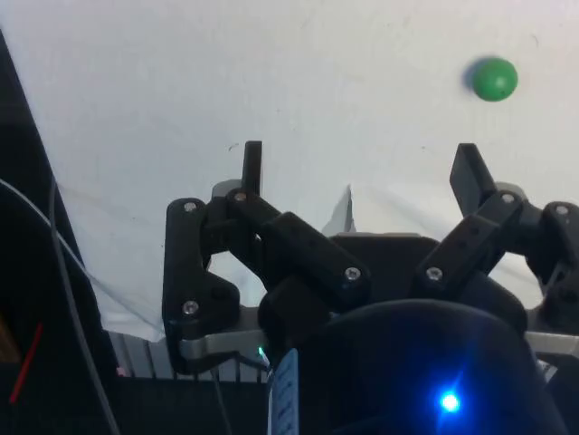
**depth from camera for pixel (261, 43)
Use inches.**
22.1 inches.

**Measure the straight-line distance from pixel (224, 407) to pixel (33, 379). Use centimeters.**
40.3 centimeters.

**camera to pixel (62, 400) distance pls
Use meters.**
1.119 meters.

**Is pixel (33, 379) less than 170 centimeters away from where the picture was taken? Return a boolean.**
True

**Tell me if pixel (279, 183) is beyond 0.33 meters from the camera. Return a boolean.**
True

